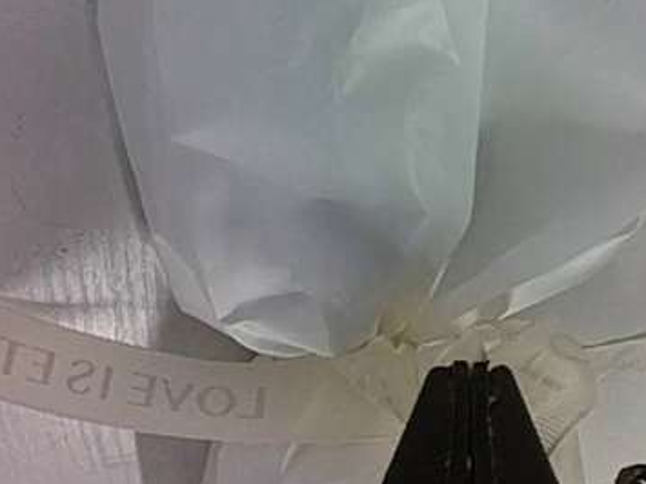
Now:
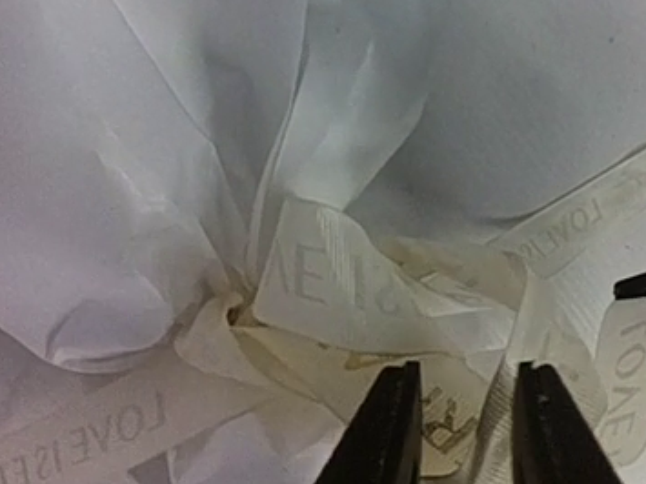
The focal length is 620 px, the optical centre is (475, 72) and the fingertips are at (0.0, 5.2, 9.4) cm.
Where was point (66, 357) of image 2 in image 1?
[245, 330]
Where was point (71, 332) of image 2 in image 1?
[267, 312]
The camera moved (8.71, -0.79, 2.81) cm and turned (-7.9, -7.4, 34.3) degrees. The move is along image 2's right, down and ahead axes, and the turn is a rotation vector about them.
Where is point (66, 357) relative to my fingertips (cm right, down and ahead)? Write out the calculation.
Match in image 1: (245, 330)
Lens distortion: too large to triangulate
Estimated depth ~ 10.2 cm
Right of the camera ~ -8.7 cm
Down from the camera ~ 6.0 cm
Offset = (right, down, depth) - fingertips = (-8.7, 6.0, 10.2) - (0.0, 5.2, 9.4) = (-8.7, 0.8, 0.8) cm
Between the fingers? no
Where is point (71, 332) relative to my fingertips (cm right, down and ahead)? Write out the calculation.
Match in image 1: (267, 312)
Lens distortion: too large to triangulate
Estimated depth ~ 10.3 cm
Right of the camera ~ -8.5 cm
Down from the camera ~ 5.4 cm
Offset = (right, down, depth) - fingertips = (-8.5, 5.4, 10.3) - (0.0, 5.2, 9.4) = (-8.5, 0.2, 0.9) cm
Between the fingers? no
